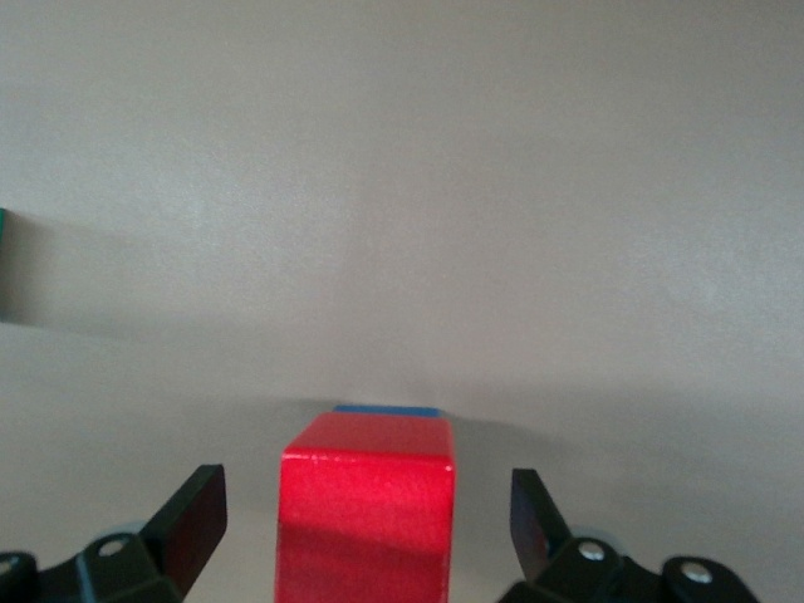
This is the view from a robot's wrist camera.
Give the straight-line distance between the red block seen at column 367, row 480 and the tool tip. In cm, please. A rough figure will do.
It measures 1cm.
